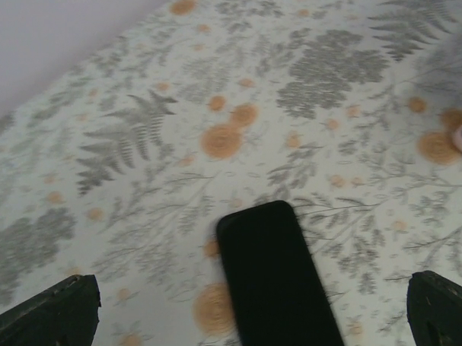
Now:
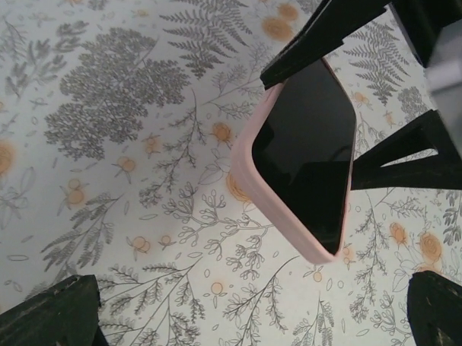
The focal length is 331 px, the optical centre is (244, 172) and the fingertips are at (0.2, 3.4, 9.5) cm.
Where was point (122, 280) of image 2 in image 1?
[320, 203]
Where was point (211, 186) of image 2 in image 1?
[402, 146]
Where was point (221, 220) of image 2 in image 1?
[408, 174]
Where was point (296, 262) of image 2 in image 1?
out of view
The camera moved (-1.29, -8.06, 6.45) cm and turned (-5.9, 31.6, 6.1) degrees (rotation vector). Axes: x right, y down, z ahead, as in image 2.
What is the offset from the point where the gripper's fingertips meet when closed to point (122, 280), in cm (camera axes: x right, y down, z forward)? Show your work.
Match in image 1: (320, 203)
Lens distortion: small
With the camera's turn undone = (320, 203) rotated by (5.9, -31.6, -6.1) degrees = (134, 170)
Shift in y = 170 − 280 = -110 px
Pixels from centre = 170 − 172 = -2 px
Depth = (focal length × move down − pixels from centre × move ahead) ÷ shift = (331 × (-8.06) − (-2) × 6.45) ÷ (-110) = (-2667.86 − (-12.9)) ÷ (-110) = -2654.96 ÷ (-110) = 24.1 cm
Right of the camera = (x − centre x) × depth ÷ focal length = (122 − 244) × 24.1 ÷ 331 = -8.9 cm
Down from the camera = (y − centre y) × depth ÷ focal length = (280 − 172) × 24.1 ÷ 331 = 7.9 cm
Offset = (right, down, depth) − fingertips = (-8.9, 7.9, 24.1) − (0.2, 3.4, 9.5) = (-9.1, 4.5, 14.6) cm
Would the fingertips close on that exact spot? no
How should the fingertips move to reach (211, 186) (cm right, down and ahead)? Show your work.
Match in image 1: (402, 146)
Lens distortion: small
With the camera's turn undone = (402, 146) rotated by (5.9, -31.6, -6.1) degrees = (205, 108)
Shift in y = 108 − 186 = -78 px
Pixels from centre = 108 − 172 = -64 px
Depth = (focal length × move down − pixels from centre × move ahead) ÷ shift = (331 × (-8.06) − (-64) × 6.45) ÷ (-78) = (-2667.86 − (-412.8)) ÷ (-78) = -2255.06 ÷ (-78) = 28.9 cm
Right of the camera = (x − centre x) × depth ÷ focal length = (211 − 244) × 28.9 ÷ 331 = -2.9 cm
Down from the camera = (y − centre y) × depth ÷ focal length = (186 − 172) × 28.9 ÷ 331 = 1.2 cm
Offset = (right, down, depth) − fingertips = (-2.9, 1.2, 28.9) − (0.2, 3.4, 9.5) = (-3.1, -2.2, 19.4) cm
Would the fingertips close on that exact spot? no
